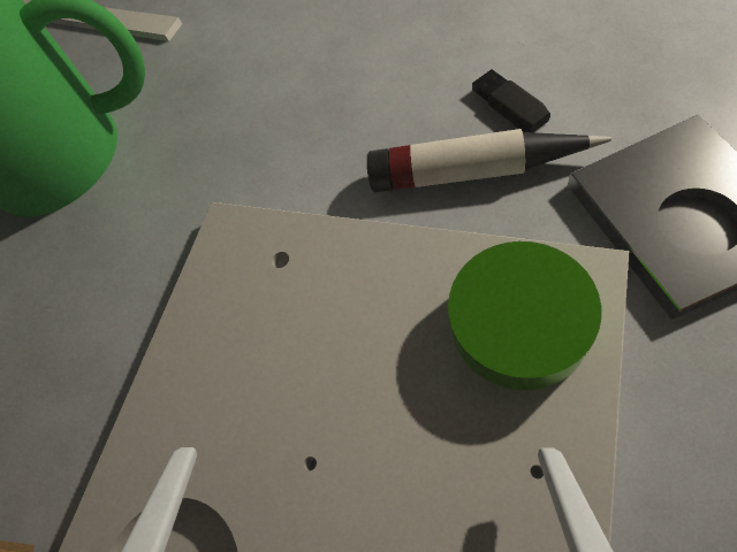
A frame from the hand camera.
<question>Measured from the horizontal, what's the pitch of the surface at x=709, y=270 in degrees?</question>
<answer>0</answer>
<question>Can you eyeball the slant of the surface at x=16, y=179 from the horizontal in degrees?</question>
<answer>84</answer>
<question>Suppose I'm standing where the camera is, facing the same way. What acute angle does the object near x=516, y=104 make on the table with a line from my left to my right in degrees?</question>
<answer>55</answer>
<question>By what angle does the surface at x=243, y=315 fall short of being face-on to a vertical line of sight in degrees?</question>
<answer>0</answer>
